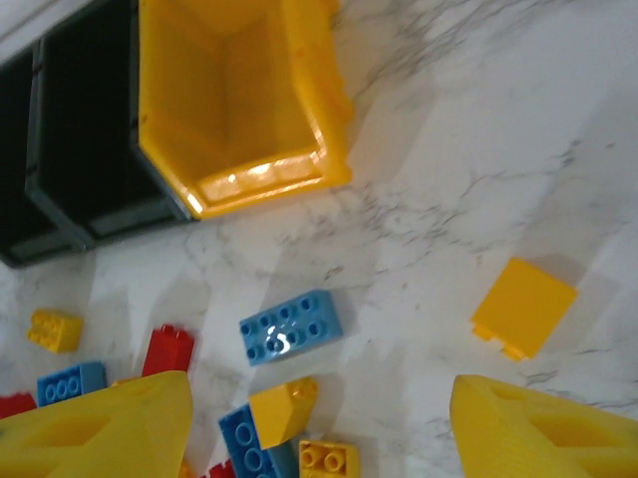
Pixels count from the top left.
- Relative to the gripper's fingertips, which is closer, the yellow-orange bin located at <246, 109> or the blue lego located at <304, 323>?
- the blue lego
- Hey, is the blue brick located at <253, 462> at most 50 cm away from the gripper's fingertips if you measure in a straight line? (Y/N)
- Y
